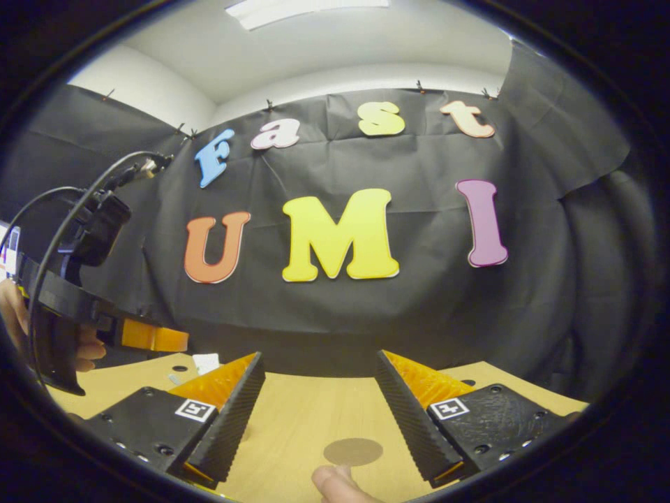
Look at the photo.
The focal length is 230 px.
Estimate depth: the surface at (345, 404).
420mm
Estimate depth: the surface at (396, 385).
97mm
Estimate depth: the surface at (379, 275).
623mm
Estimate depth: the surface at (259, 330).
631mm
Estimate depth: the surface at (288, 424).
323mm
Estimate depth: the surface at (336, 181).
758mm
